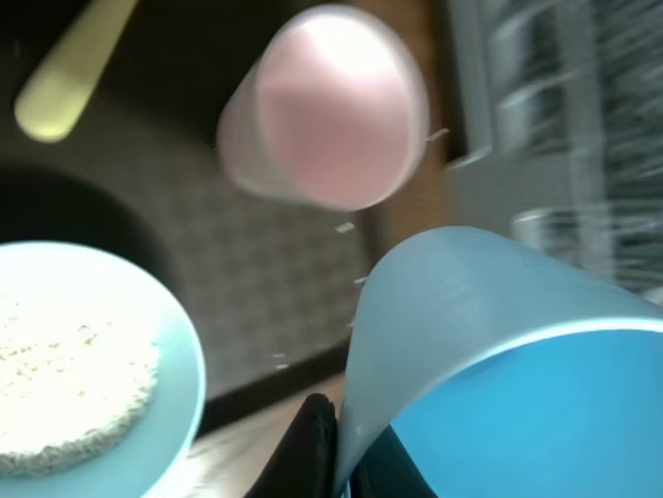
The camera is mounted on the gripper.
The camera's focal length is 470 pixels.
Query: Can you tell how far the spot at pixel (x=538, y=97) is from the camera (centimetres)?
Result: roughly 26.3cm
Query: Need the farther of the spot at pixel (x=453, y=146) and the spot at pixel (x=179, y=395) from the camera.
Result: the spot at pixel (x=453, y=146)
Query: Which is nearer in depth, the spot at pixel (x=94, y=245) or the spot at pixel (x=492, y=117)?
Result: the spot at pixel (x=94, y=245)
